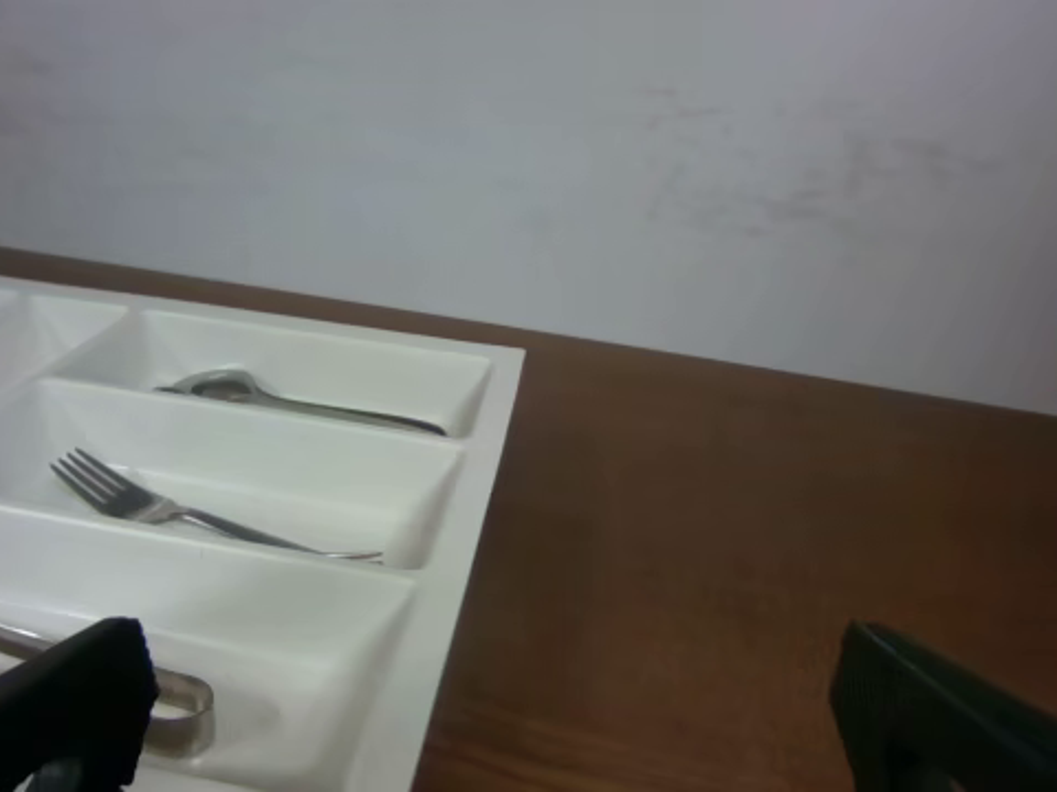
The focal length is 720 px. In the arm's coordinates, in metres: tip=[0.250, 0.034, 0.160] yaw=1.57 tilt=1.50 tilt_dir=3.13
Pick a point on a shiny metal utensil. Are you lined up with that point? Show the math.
Shiny metal utensil: at (106, 491)
Going straight down, the gripper lands: below the image
Error right in the image ≈ -0.188 m
Error up in the image ≈ 0.240 m
Image right, in the arm's axes = (cos(yaw), sin(yaw)) = (cos(1.57), sin(1.57)) = (0.001, 1.000)
Image up, in the arm's axes = (-sin(yaw), cos(yaw)) = (-1.000, 0.001)
Move = error right × image right + error up × image up = -0.188 × (0.001, 1.000) + 0.240 × (-1.000, 0.001) = (-0.240, -0.188) m
Goal = tip + move = (0.250, 0.034) + (-0.240, -0.188) = (0.010, -0.154) m
Distance to move = √((-0.240)² + (-0.188)²) = 0.305 m
Lined up (within 0.02 m)? 0.305 ≥ 0.02, so no
